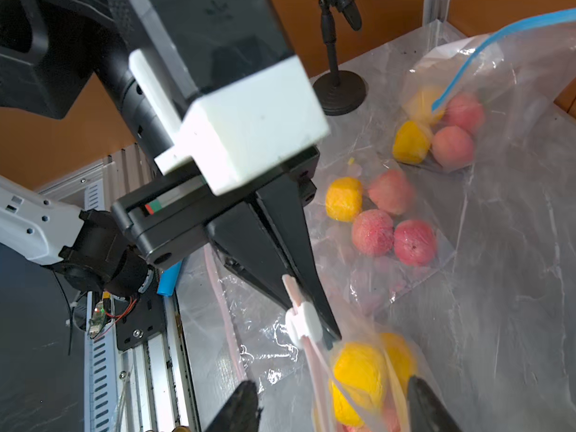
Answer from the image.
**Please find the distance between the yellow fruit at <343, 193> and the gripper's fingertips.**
390 millimetres

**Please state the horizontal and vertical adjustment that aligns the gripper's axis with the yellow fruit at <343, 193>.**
right 13 millimetres, down 94 millimetres

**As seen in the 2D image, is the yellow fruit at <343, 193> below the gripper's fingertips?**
no

